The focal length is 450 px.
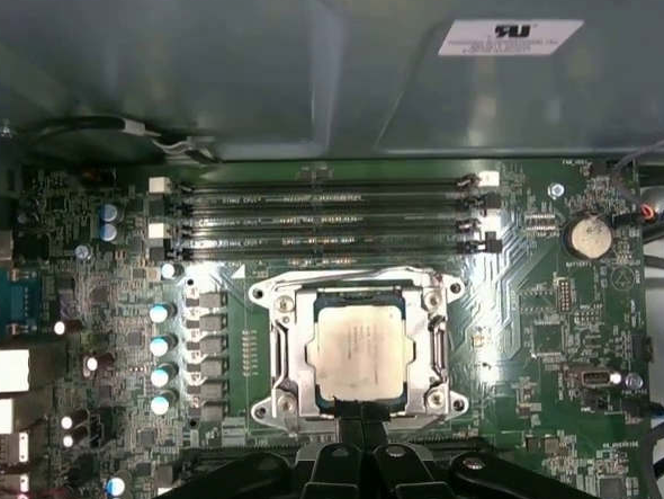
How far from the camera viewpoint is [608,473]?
217mm

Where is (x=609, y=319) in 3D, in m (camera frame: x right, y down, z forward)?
(0.138, 0.035, 0.220)

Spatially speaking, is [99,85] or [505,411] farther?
[505,411]

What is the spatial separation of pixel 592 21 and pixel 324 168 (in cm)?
13.4

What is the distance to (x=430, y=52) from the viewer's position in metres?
0.12

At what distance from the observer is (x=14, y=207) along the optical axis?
0.21 m

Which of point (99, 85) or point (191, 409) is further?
point (191, 409)

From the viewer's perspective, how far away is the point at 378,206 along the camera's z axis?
0.707 feet

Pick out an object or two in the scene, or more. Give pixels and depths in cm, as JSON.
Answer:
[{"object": "cpu", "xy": [361, 353], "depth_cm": 20.6}]

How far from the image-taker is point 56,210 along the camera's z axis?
213 millimetres

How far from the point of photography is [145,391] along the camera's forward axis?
21.0 cm

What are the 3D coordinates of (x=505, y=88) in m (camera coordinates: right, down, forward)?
(0.054, -0.050, 0.139)

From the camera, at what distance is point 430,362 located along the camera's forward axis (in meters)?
0.21

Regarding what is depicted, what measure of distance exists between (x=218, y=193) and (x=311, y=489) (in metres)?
0.15

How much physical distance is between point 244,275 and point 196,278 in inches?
0.91

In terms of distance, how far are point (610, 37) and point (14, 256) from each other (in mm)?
225

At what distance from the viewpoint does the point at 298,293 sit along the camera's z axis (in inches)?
8.22
